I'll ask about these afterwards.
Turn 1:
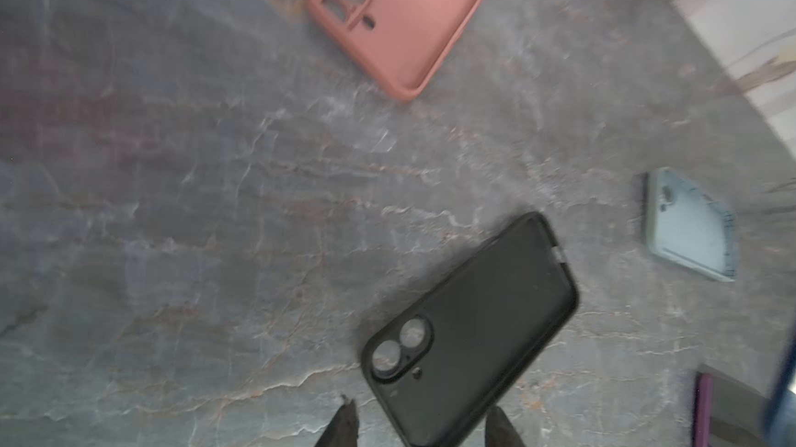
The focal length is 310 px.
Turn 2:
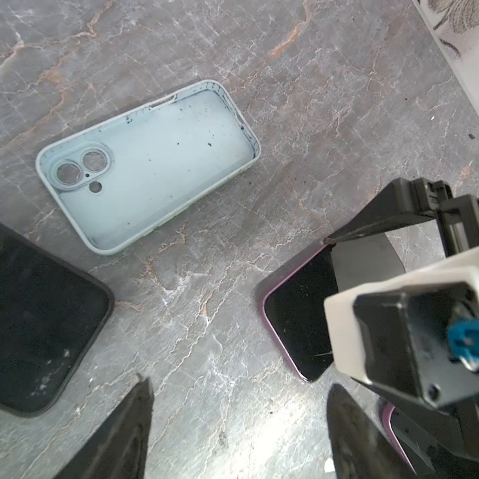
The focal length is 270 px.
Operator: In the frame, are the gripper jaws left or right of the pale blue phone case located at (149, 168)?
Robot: right
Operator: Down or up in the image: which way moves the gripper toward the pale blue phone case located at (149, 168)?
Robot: up
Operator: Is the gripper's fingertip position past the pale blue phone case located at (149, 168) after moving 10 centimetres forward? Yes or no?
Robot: No
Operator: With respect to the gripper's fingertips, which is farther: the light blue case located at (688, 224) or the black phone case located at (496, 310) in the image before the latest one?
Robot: light blue case
